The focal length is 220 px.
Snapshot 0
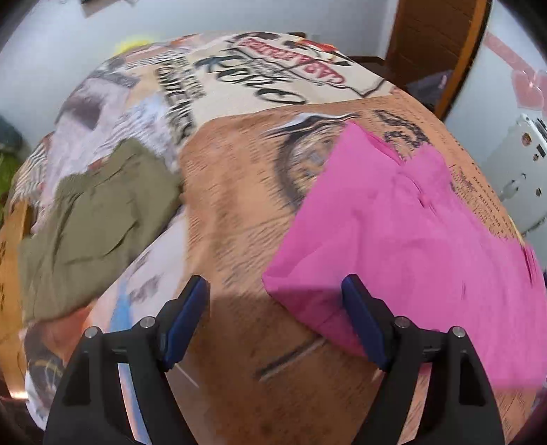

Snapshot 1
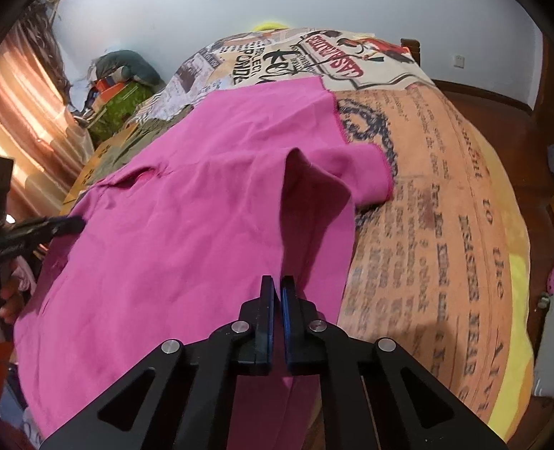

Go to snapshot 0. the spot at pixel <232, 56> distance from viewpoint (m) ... 0.333
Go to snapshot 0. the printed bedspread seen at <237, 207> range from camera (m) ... 0.150
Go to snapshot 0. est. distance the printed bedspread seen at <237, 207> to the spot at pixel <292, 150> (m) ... 0.077
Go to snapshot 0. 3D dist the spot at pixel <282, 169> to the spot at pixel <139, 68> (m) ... 0.430
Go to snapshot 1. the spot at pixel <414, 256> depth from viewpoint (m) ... 0.119
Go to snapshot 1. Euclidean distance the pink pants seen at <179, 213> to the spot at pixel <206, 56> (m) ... 0.617
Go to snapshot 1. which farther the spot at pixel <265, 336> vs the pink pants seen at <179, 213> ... pink pants seen at <179, 213>
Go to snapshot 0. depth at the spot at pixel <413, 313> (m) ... 0.099
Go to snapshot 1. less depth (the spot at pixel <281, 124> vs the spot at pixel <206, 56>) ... spot at pixel <281, 124>
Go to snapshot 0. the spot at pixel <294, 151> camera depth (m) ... 0.185
